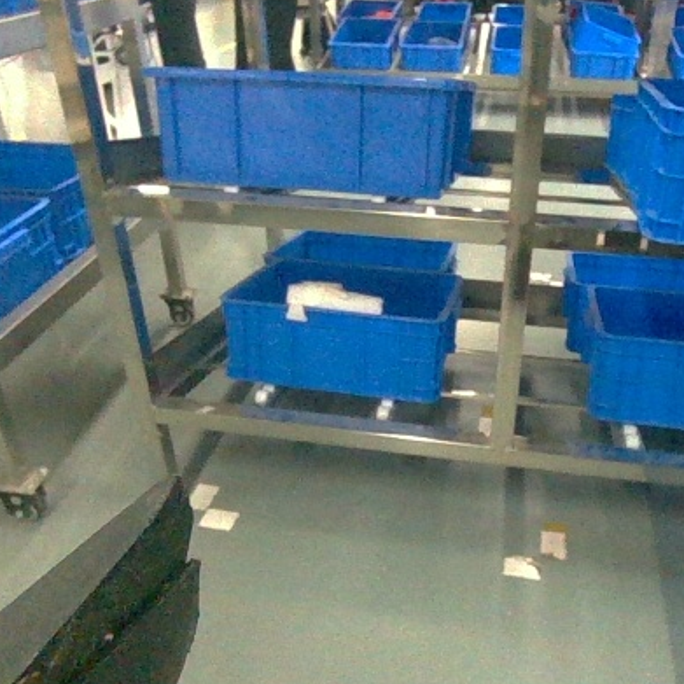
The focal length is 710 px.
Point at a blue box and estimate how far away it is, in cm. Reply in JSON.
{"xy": [390, 355], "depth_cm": 128.1}
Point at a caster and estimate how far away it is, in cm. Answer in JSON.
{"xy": [28, 508], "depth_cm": 137.8}
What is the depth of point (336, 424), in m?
1.265
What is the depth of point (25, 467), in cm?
135.9
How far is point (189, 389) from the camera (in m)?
1.412
